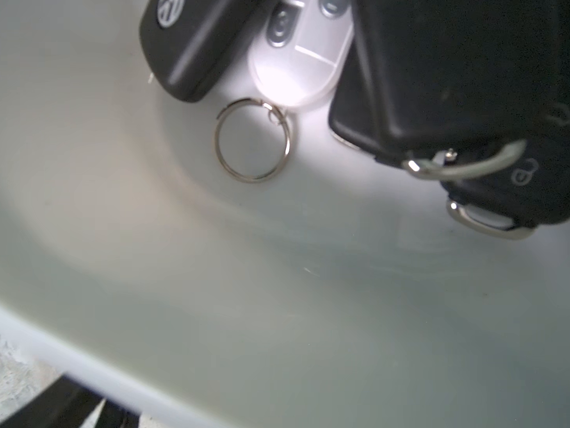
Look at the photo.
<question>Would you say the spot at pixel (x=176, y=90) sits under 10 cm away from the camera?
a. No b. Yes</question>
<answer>b.</answer>
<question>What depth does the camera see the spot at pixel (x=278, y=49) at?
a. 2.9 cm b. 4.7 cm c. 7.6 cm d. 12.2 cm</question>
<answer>c.</answer>
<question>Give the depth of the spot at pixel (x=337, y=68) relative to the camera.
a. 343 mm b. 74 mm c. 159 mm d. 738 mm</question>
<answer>b.</answer>
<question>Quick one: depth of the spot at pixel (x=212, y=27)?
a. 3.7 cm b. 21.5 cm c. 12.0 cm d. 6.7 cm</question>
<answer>d.</answer>
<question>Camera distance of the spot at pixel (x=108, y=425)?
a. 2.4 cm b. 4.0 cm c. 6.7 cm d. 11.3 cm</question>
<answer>c.</answer>
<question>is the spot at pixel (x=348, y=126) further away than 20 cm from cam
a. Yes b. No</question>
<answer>b.</answer>
